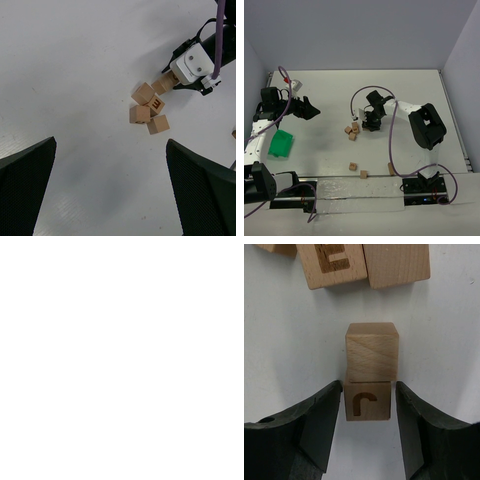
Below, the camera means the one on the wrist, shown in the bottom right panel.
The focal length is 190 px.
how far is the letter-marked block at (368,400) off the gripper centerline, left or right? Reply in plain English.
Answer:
Measured sideways from the fingers, the position of the letter-marked block at (368,400) is 0.2 centimeters right.
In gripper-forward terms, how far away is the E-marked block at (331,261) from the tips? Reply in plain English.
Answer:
Looking down the gripper's axis, the fingertips are behind the E-marked block at (331,261) by 1.1 centimeters.
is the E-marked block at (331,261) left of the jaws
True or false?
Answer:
true
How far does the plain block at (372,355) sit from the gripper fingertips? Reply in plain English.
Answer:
The distance separating the plain block at (372,355) from the fingertips is 4.6 centimeters.
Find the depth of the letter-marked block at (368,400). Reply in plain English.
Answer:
Seen from the camera, the letter-marked block at (368,400) lies at a depth of 12.2 centimeters.
